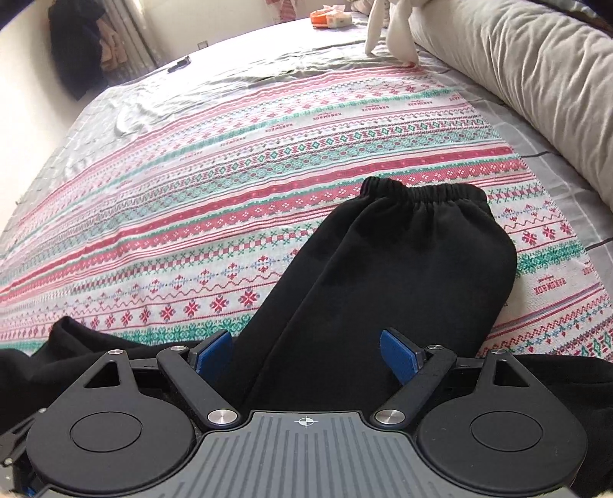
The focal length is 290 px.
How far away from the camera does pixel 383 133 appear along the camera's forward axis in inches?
12.37

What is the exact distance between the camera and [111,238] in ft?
1.062

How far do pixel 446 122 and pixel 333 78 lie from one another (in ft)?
0.775

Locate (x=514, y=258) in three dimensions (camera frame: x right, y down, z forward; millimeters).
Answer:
(152, -6, 172)

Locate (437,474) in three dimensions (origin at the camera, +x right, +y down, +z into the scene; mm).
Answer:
(24, 39, 39)

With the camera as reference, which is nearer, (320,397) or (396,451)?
(396,451)

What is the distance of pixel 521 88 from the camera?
0.784 feet

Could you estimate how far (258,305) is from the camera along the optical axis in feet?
0.731

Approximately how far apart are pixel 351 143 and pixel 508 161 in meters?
0.190

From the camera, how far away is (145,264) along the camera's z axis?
276 millimetres

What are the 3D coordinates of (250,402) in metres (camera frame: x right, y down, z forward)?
(-0.033, 0.077, 0.146)

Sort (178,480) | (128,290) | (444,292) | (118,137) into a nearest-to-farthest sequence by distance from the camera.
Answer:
1. (178,480)
2. (444,292)
3. (128,290)
4. (118,137)

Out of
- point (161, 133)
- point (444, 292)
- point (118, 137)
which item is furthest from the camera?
point (118, 137)

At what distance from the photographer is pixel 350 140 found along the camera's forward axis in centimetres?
31.8

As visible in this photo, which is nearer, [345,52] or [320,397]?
[320,397]

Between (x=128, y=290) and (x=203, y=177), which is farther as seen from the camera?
(x=203, y=177)

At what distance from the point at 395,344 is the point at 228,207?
243 mm

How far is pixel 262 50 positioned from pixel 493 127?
72.6cm

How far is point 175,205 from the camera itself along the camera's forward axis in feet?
1.055

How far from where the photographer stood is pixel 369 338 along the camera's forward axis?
162mm

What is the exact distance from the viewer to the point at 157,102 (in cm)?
63.3

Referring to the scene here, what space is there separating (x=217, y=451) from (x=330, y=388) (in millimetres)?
105

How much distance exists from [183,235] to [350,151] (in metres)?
0.208
